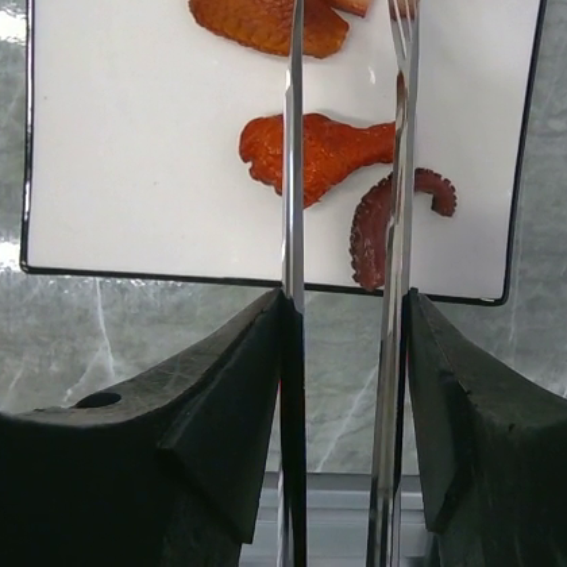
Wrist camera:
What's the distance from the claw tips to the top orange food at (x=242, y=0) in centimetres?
13.8 centimetres away.
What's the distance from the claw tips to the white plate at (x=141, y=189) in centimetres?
12.5 centimetres away.
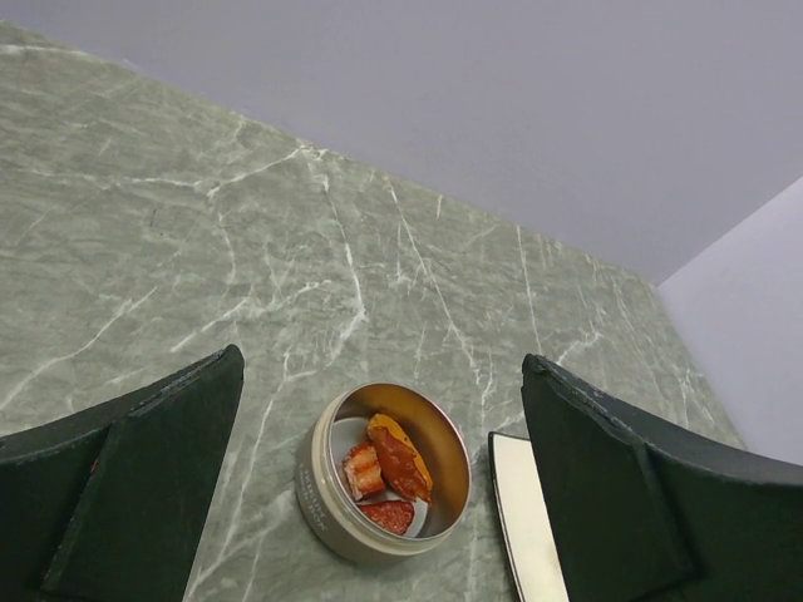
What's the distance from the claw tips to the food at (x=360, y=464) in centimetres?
20.9 centimetres away.
